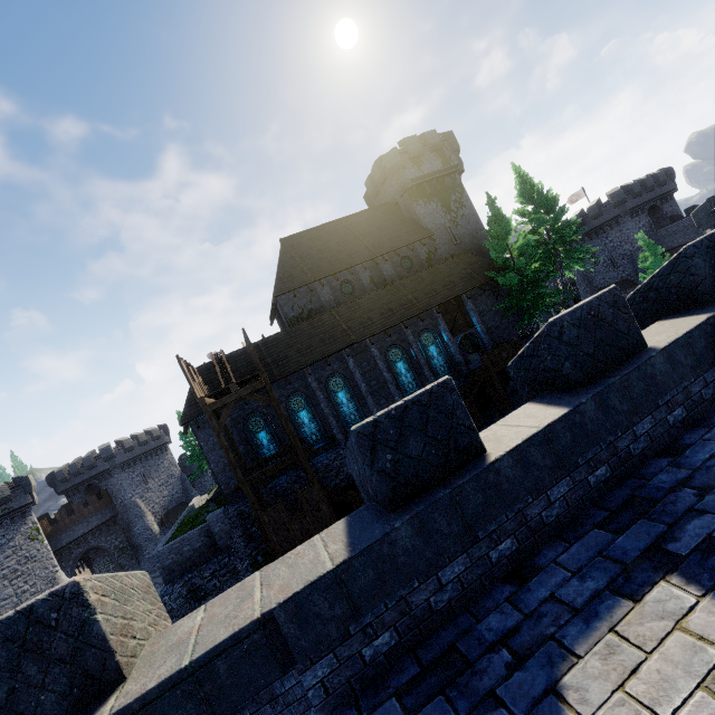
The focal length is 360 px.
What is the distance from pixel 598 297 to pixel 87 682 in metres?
6.85

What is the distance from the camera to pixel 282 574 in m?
3.59

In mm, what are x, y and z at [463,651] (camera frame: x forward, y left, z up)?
(3088, -912, -2543)

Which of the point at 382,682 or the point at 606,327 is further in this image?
the point at 606,327

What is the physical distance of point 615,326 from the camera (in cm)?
490

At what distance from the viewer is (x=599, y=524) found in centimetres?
378

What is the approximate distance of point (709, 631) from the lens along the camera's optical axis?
94.0 inches

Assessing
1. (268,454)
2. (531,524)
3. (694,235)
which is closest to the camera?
(531,524)

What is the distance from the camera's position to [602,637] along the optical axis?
2648 millimetres

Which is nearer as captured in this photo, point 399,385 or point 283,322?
point 399,385

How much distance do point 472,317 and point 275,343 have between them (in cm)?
1554

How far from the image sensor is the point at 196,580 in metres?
20.0

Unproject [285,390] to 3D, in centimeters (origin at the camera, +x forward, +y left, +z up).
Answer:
(2423, 488, -223)

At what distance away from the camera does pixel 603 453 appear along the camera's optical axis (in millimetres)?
4230

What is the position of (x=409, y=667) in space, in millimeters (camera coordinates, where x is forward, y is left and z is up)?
(3182, -462, -2759)

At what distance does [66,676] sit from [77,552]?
53552mm

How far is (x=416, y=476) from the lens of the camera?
3.87m

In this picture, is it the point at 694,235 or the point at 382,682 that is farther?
the point at 694,235

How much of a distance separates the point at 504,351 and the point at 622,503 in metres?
22.9

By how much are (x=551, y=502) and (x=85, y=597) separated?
181 inches

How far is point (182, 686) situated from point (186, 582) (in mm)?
21373

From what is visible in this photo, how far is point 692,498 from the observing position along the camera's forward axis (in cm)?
351

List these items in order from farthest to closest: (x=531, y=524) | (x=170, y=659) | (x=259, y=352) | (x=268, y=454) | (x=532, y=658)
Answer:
1. (x=259, y=352)
2. (x=268, y=454)
3. (x=531, y=524)
4. (x=170, y=659)
5. (x=532, y=658)
